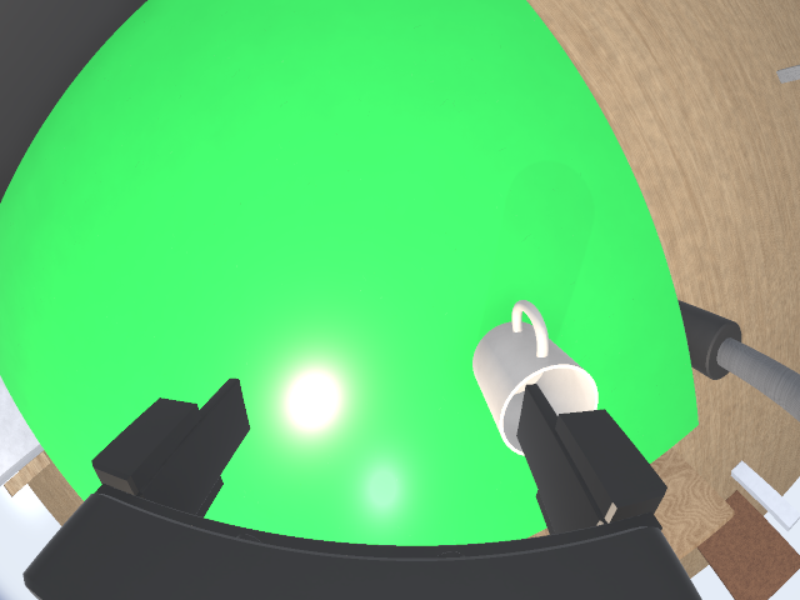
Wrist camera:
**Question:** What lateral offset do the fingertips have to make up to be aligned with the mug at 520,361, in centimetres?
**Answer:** 10.0cm to the right

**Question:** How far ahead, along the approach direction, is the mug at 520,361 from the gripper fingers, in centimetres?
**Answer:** roughly 15.2cm

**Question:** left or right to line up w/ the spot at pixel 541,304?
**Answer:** right

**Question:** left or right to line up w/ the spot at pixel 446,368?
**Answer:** right

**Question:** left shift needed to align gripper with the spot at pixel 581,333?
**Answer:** no

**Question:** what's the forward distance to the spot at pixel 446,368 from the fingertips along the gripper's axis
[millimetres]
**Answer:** roughly 238mm

